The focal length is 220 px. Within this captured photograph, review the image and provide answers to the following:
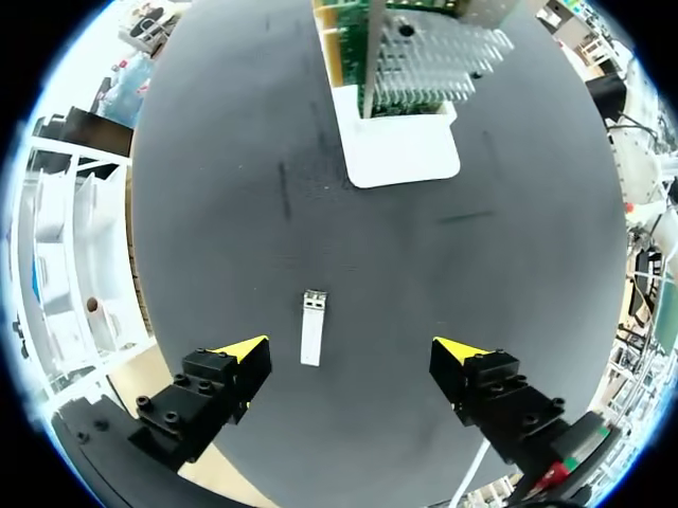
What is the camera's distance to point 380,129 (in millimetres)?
137

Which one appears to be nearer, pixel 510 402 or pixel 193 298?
pixel 510 402

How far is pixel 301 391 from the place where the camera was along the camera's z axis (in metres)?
0.164

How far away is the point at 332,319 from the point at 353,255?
1.90 inches

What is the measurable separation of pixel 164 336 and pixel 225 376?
0.604ft

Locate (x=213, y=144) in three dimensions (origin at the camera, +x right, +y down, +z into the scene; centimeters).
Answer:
(-11.5, -9.7, 14.5)

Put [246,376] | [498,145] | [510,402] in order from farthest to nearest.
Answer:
[498,145], [246,376], [510,402]

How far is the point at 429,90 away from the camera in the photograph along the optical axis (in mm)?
79

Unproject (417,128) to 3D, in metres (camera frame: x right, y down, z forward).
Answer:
(0.050, -0.095, 0.137)

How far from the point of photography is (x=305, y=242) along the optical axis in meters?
0.151

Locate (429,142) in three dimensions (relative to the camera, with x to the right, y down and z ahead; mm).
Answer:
(58, -84, 138)

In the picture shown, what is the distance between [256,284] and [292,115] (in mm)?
132

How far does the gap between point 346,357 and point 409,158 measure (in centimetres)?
15.3

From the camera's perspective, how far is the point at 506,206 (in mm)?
144

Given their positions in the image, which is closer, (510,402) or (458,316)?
(510,402)

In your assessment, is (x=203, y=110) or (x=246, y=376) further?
(x=203, y=110)

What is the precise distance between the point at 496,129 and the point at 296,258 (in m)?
0.199

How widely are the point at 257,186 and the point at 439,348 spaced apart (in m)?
0.156

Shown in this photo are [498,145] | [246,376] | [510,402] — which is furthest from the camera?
[498,145]

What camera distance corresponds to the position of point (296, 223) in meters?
0.150

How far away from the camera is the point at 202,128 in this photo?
0.143 m

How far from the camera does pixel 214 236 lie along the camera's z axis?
0.500 ft

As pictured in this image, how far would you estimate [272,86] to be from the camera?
0.139 metres
